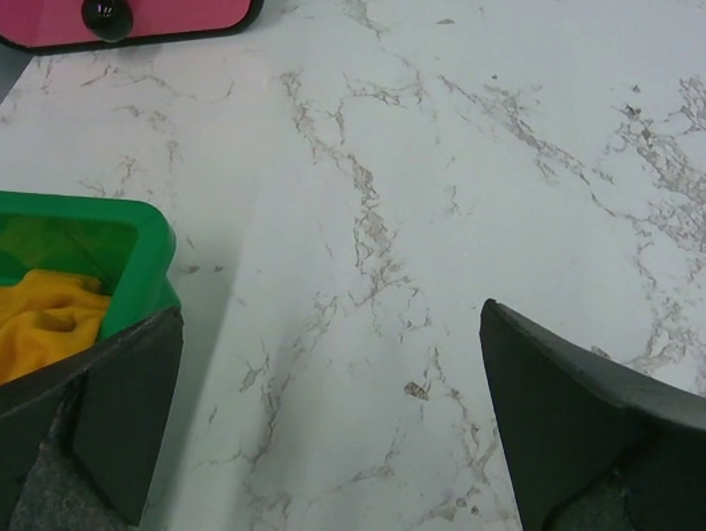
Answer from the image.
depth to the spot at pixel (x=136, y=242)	21.0 centimeters
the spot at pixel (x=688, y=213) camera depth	25.7 centimeters
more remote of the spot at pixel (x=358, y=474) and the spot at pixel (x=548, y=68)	The spot at pixel (x=548, y=68)
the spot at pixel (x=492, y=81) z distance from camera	31.3 centimeters
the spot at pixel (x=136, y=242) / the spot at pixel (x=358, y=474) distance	12.9 centimeters
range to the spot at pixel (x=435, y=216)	26.7 centimeters
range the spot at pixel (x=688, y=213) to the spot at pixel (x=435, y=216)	12.2 centimeters
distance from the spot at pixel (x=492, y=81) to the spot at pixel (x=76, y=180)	25.3 centimeters
